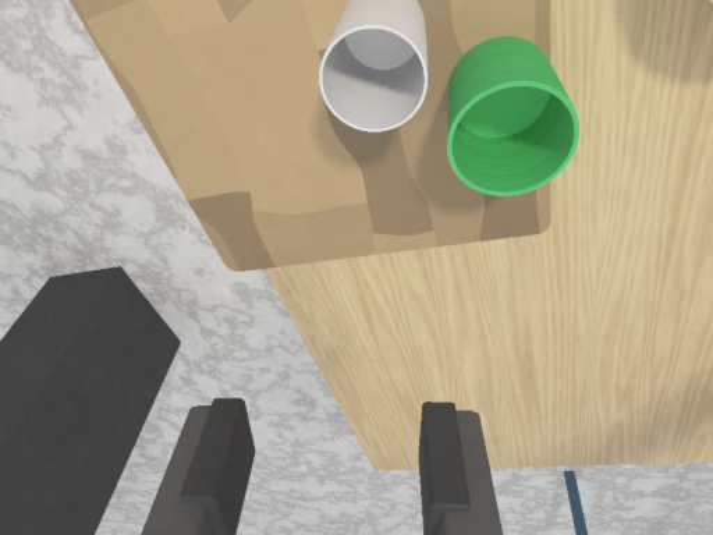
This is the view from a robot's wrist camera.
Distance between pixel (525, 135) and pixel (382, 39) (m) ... 0.12m
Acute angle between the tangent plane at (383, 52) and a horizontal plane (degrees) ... 0 degrees
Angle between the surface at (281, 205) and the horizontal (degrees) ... 0 degrees
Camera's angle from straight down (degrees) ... 44 degrees
